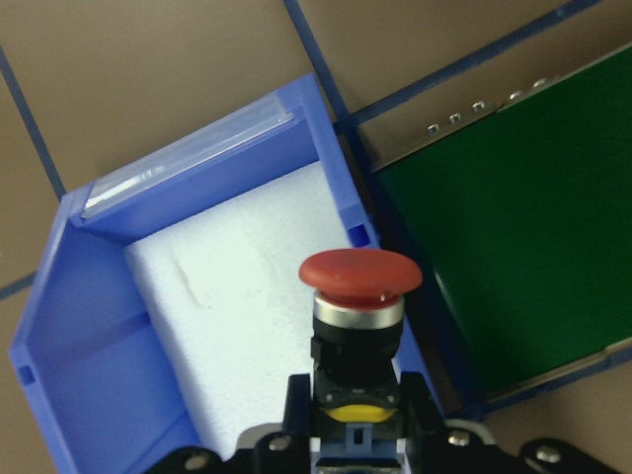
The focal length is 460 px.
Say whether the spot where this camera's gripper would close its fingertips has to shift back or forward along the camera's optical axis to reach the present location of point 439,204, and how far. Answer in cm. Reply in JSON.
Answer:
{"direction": "forward", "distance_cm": 12.2}

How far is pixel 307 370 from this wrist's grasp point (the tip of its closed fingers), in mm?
179

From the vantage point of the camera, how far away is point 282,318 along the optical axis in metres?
0.335

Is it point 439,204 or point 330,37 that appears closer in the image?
point 439,204

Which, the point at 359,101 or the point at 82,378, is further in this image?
the point at 359,101

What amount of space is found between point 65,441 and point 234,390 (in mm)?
116

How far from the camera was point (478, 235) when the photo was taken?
280mm

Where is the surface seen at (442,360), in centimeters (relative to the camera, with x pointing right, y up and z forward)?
(8.2, -8.4, 30.6)

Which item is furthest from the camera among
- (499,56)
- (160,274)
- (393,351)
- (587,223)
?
(160,274)

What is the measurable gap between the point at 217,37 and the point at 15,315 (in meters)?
0.279

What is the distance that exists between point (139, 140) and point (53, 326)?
0.490 feet

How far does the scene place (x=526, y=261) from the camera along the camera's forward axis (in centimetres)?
27.7

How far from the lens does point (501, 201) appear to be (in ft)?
0.911

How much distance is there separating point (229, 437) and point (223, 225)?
16.0cm

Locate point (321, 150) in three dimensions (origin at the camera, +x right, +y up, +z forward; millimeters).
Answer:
(1, 49, 264)

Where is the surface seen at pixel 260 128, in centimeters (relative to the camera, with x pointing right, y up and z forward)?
(-3.9, 6.9, 29.4)

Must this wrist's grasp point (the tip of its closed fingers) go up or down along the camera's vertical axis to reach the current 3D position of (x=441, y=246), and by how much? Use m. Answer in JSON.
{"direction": "up", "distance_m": 0.052}

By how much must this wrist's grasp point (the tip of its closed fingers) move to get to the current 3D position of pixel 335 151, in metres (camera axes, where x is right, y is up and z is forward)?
(-0.003, 0.107, 0.102)

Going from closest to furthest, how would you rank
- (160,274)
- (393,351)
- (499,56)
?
(393,351), (499,56), (160,274)

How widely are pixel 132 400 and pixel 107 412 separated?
0.077 feet

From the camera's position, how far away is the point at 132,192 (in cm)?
31.1

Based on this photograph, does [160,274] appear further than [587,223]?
Yes

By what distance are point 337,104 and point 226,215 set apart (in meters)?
0.115

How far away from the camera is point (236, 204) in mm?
336

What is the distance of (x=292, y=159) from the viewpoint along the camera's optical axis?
31.9 cm

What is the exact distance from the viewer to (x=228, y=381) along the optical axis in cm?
34.1

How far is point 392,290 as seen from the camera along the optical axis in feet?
0.457
